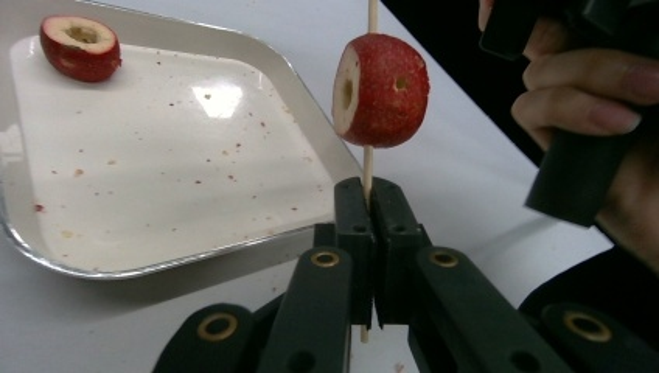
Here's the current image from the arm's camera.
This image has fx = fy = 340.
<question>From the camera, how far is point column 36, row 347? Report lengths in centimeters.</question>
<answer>I'd say 9.4 cm.</answer>
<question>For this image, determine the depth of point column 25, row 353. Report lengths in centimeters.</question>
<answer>It's 9.2 cm away.</answer>
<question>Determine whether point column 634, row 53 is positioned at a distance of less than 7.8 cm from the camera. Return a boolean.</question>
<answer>False</answer>
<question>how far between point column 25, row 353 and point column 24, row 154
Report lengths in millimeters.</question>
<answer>roughly 70 mm</answer>
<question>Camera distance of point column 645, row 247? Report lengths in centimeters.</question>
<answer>Depth: 13.0 cm.</answer>
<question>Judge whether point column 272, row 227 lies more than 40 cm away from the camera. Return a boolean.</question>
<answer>False</answer>
